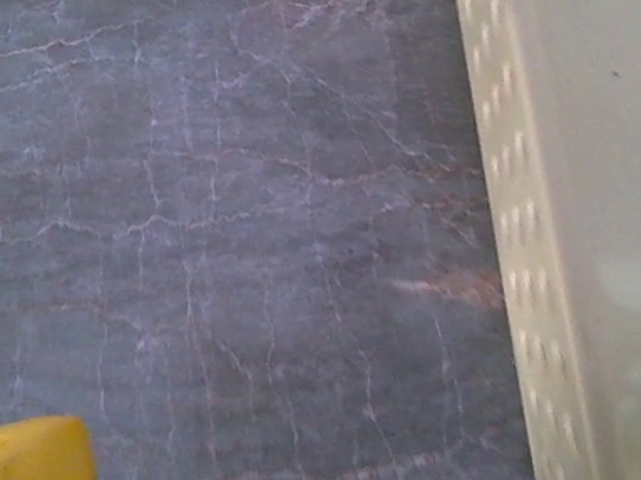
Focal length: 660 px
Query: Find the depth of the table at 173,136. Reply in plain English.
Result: The depth is 18.9 centimetres.
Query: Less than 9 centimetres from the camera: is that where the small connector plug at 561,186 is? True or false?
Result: I can't find the small connector plug in this picture.
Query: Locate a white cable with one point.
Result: I can't spot any white cable.
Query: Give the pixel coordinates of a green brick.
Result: I can't tell, because I don't see any green brick.
